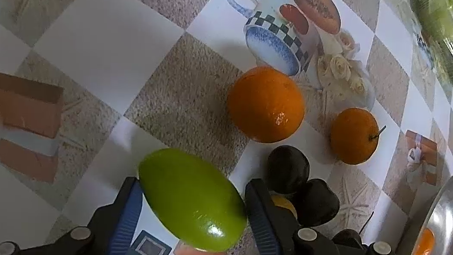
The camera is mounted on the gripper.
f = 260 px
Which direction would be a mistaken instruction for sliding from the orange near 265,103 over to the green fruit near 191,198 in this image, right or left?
Right
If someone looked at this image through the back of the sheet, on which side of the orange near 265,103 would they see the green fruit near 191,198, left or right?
Right
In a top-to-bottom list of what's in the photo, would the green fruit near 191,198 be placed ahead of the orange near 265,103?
No
